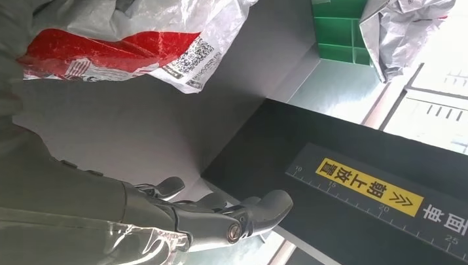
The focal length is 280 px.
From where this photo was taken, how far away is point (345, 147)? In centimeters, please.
31.5 centimeters
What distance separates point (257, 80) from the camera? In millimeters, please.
385 millimeters
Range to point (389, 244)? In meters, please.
0.239 meters
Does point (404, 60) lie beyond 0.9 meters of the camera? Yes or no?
No
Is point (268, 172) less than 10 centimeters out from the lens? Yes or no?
No
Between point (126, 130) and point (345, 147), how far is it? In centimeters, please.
22.9 centimeters
